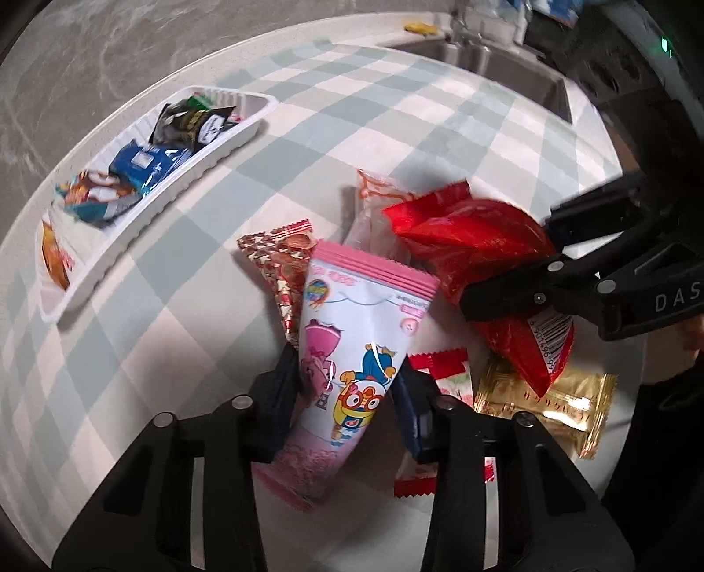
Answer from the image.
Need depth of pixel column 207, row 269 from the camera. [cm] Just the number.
15.7
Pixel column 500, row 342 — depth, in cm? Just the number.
10.6
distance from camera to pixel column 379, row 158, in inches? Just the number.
7.8
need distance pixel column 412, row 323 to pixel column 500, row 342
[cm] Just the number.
4.8
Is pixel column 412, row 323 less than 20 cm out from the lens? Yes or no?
yes
